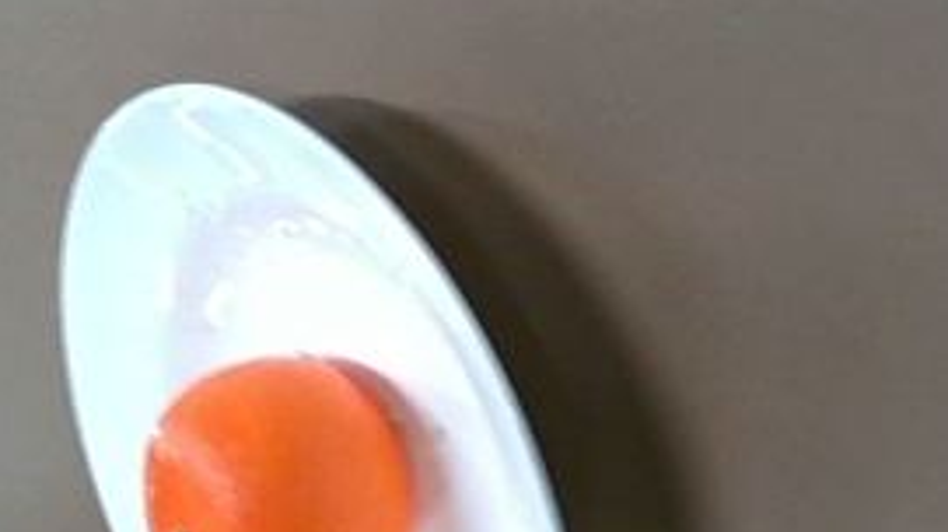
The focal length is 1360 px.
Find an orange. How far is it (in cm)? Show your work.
Location: (274, 456)
Edges: (153, 528), (408, 464)
Size in the image = sqrt((408 - 153)^2 + (528 - 464)^2) = 263 px
True size ≈ 6.6 cm
Depth = focal length * true size / size in the image = 1360 * 6.6 / 263 = 34.1 cm
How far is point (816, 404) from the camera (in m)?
0.264
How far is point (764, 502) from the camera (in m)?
0.281
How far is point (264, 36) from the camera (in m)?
0.360
